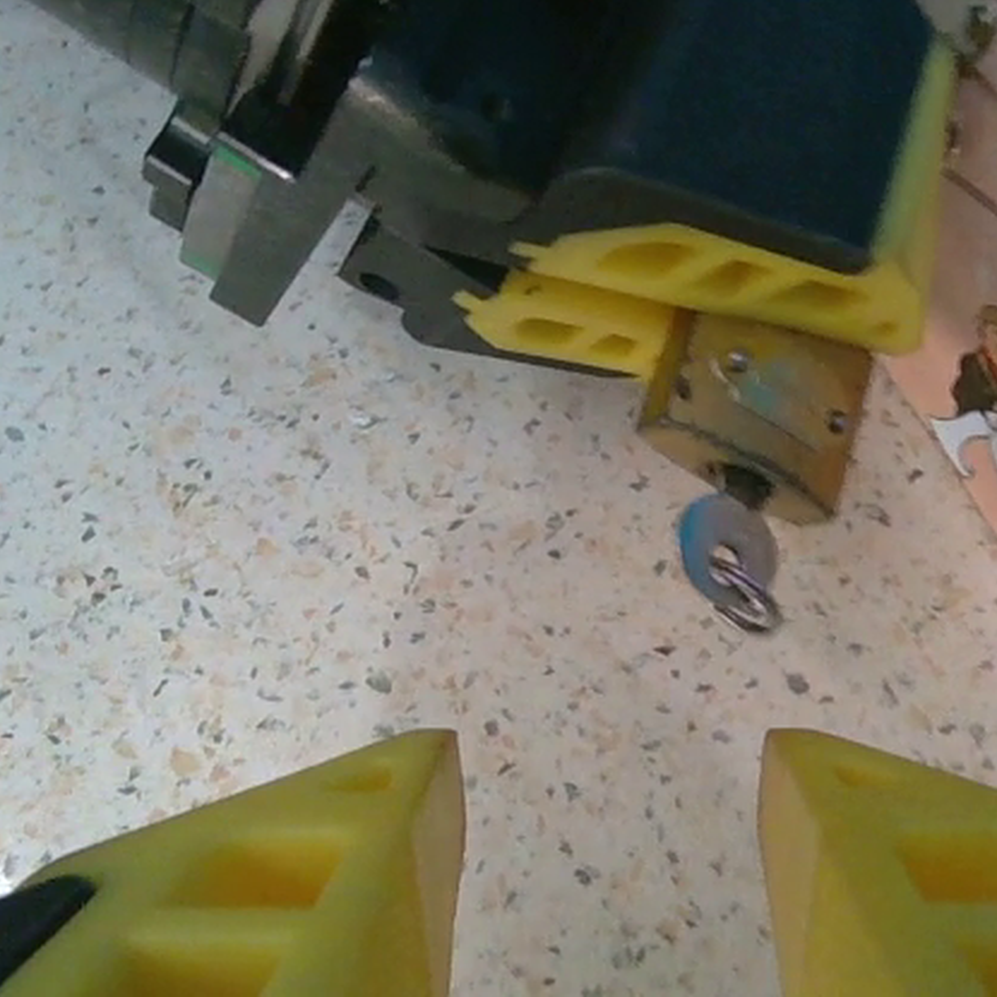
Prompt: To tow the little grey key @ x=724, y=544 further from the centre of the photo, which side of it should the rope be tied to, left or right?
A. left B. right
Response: B.

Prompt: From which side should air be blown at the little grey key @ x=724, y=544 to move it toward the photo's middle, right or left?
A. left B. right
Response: B.

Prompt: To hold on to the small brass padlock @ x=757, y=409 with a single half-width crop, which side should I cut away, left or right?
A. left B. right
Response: A.

